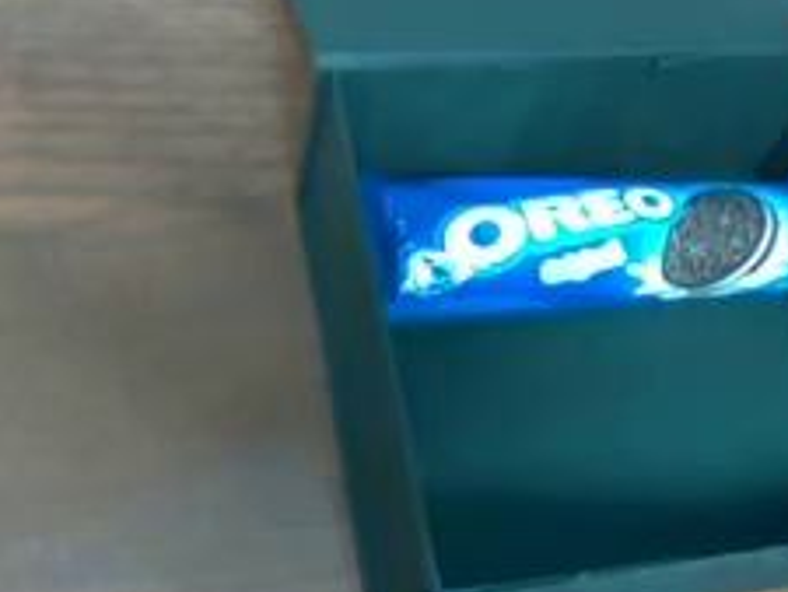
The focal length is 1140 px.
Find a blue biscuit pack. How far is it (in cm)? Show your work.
Location: (509, 243)
Edges: (600, 182), (601, 308)
Apparent size = √((601 − 600)² + (308 − 182)²) = 126 px
Actual size ≈ 4.6 cm
Distance from the camera = focal length × actual size / apparent size = 1140 × 4.6 / 126 = 41.6 cm
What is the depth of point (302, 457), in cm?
40.6
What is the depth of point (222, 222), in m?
0.433
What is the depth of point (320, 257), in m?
0.413
